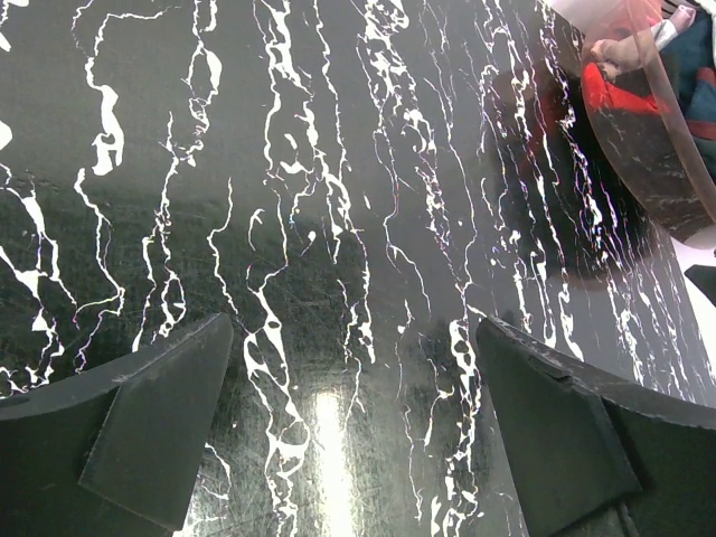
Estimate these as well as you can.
Q1. Is pixel (38, 220) at less than 0.4 metres from the camera?
A1. Yes.

Q2. Pixel (648, 357) and pixel (339, 458): which one is nearer to the camera?
A2. Pixel (339, 458).

Q3. Work out how far pixel (563, 275) is from the camera's viewpoint. Give it in m. Roughly is fine.
A3. 0.46 metres.

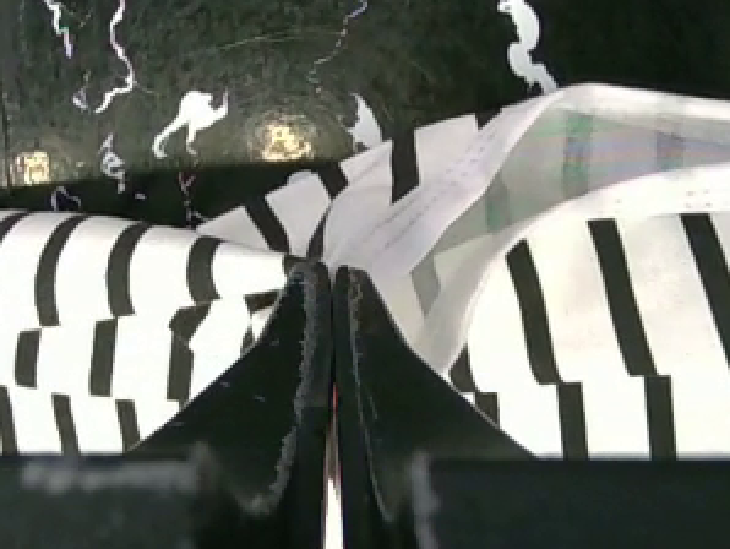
Q4. Is pixel (620, 258) at less than 0.32 metres from the camera?
A4. Yes.

Q5. Pixel (669, 30) and pixel (126, 37): which one is nearer to the camera?
A5. Pixel (669, 30).

Q6. Work out how far pixel (361, 25) is from the camera's viewpoint. Give it in m. Roughly is fine.
A6. 0.21 metres.

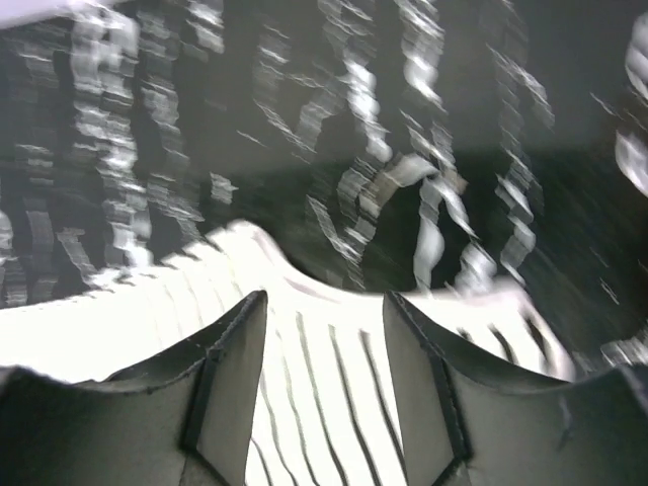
Q7. Is pixel (458, 244) at less than 0.09 metres from the camera?
A7. No.

Q8. Pixel (569, 322) and pixel (220, 325): which one is nearer to the camera?
A8. Pixel (220, 325).

Q9. Work out how far pixel (276, 92) is from the camera's viewpoint. Give it in m. Roughly is fine.
A9. 0.24 metres.

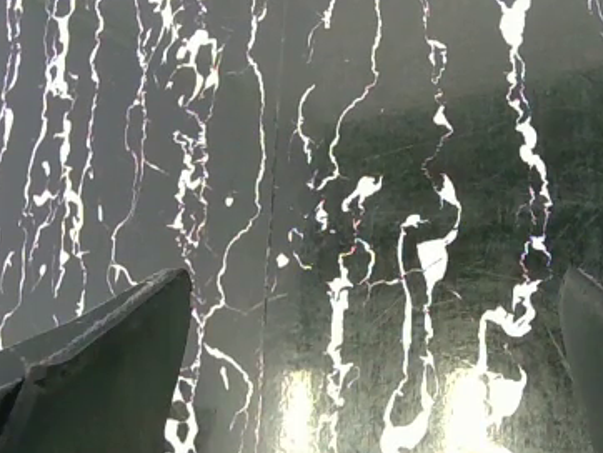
Q10. Is pixel (47, 298) at less than 0.9 metres from the camera?
A10. Yes.

Q11. Pixel (89, 194) and pixel (229, 124): which one is nearer to the camera?
A11. Pixel (229, 124).

Q12. Work out how far pixel (398, 140) is from the camera's viewpoint. Give it in m. Roughly is fine.
A12. 0.29 metres.

